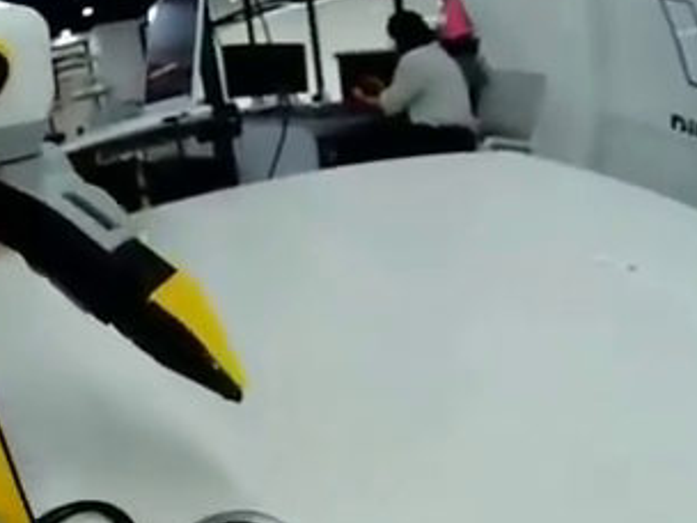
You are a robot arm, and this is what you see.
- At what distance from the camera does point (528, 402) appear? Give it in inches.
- Around 8.7 in.
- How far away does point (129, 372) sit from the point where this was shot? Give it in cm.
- Looks like 23.5 cm.
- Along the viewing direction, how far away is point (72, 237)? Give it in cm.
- 15.5 cm.
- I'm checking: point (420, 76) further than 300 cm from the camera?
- No.
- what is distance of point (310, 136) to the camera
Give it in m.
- That's 2.078 m.
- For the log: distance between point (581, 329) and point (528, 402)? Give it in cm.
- Estimated: 10.3 cm.
